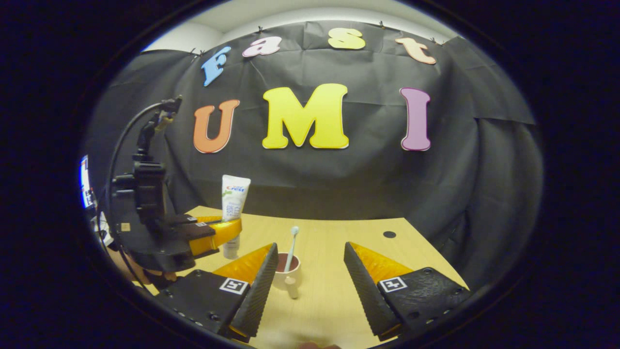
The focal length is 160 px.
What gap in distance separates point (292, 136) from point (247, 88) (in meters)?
0.407

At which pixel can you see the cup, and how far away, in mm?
[282, 276], 247 mm

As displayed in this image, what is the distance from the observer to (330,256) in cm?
41.8

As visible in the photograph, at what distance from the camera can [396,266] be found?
8.5 cm

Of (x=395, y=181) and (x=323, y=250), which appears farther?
(x=395, y=181)

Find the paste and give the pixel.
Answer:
[233, 203]

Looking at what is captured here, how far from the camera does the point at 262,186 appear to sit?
26.21 inches

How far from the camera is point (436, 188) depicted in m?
0.564

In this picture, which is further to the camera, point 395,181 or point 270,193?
point 270,193

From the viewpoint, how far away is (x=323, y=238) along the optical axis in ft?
1.698

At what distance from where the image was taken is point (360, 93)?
0.550 meters

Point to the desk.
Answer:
[339, 300]

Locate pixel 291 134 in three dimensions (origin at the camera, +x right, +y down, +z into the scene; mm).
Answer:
(-81, -207, 618)

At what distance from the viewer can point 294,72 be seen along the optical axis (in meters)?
0.582

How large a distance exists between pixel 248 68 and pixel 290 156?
65.7 centimetres

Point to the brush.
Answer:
[291,247]

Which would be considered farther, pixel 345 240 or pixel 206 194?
pixel 206 194

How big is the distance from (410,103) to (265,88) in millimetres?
668

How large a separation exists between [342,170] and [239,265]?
0.557 metres

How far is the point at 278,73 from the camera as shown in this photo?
59.3cm

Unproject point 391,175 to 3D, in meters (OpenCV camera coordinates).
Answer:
(0.330, -0.017, 0.587)
